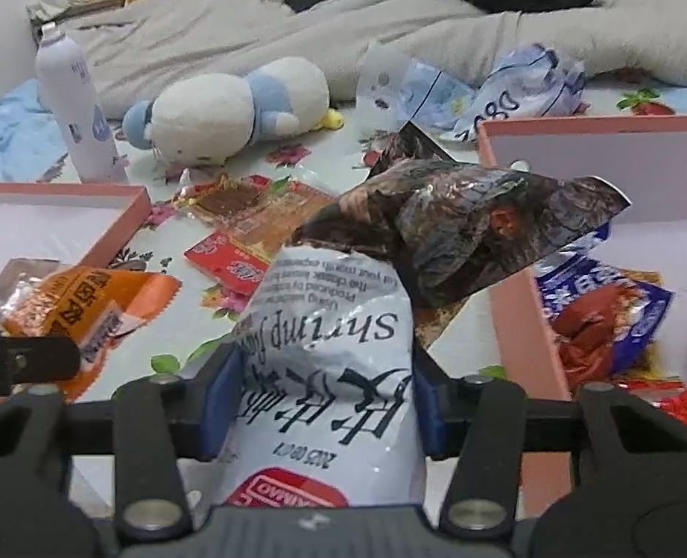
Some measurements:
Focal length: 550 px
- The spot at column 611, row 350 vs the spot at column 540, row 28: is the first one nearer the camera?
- yes
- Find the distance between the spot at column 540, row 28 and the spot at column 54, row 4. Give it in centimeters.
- roughly 169.4 cm
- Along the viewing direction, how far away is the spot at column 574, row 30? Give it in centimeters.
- roughly 71.7 cm
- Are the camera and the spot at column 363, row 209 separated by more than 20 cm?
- no
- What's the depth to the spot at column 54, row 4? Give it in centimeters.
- roughly 159.6 cm
